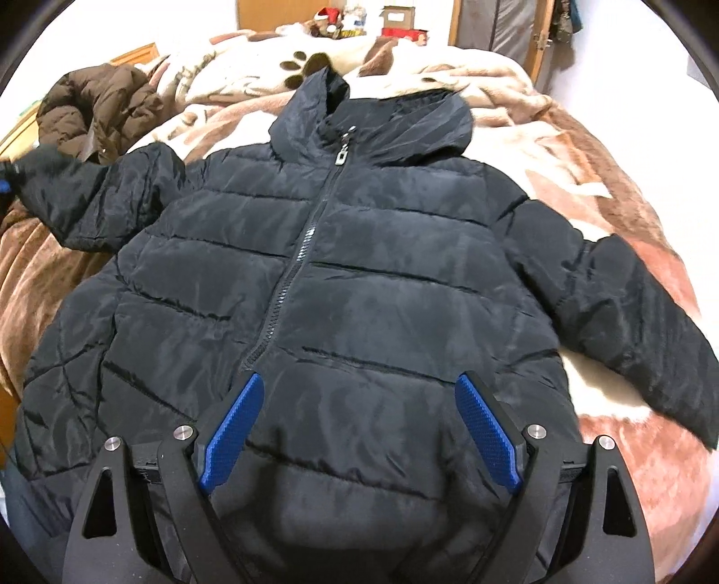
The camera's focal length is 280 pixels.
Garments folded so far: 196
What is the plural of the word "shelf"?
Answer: Shelves
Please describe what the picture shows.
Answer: A black padded jacket is spread out over a patterned brown and cream blanket, with a gripper's two fingers in the foreground.
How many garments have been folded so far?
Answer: 196 garments
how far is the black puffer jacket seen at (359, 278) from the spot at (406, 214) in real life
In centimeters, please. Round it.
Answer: 9
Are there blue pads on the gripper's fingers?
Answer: Yes, both of the gripper's fingers have blue pads.
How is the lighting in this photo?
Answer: Bright and clear
